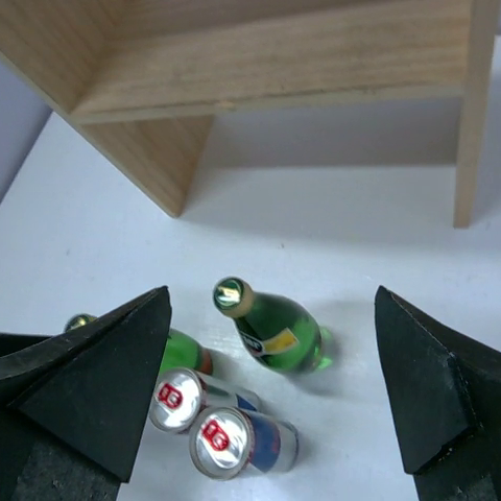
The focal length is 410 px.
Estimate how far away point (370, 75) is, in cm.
30.7
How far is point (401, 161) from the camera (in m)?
0.515
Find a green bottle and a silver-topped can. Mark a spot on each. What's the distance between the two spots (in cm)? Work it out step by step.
Green bottle: at (282, 336), depth: about 34.4 cm
Silver-topped can: at (231, 440), depth: about 30.6 cm
Offset in the image plane: about 8.0 cm
Depth offset = 34.4 - 30.6 = 3.8 cm
Straight-line distance = sqrt(offset in the image plane^2 + depth offset^2) = sqrt(8.0^2 + 3.8^2) = 8.9 cm
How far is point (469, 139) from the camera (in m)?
0.325
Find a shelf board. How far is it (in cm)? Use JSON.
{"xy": [180, 57], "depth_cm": 39.5}
